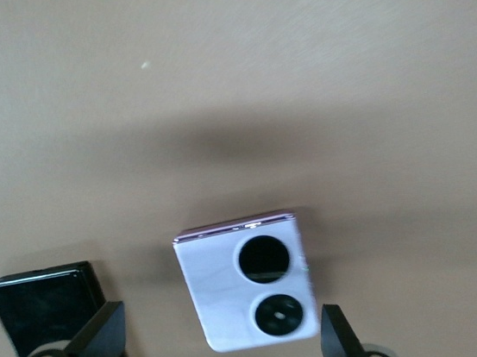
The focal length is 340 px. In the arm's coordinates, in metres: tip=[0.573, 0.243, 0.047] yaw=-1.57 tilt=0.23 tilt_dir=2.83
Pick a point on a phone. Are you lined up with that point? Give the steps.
Phone: pixel (46, 305)
Spot straight below the gripper: (232, 269)
Error right in the picture ≈ -0.127 m
Error up in the picture ≈ -0.033 m
Picture right, in the arm's axes = (cos(yaw), sin(yaw)) = (cos(-1.57), sin(-1.57)) = (0.001, -1.000)
Picture up, in the arm's axes = (-sin(yaw), cos(yaw)) = (1.000, 0.001)
Move = error right × picture right + error up × picture up = -0.127 × (0.001, -1.000) + (-0.033) × (1.000, 0.001) = (-0.033, 0.127) m
New position = tip + move = (0.573, 0.243) + (-0.033, 0.127) = (0.540, 0.370) m
Distance to move = √((-0.033)² + 0.127²) = 0.131 m
Lined up (within 0.02 m)? 0.131 ≥ 0.02, so no
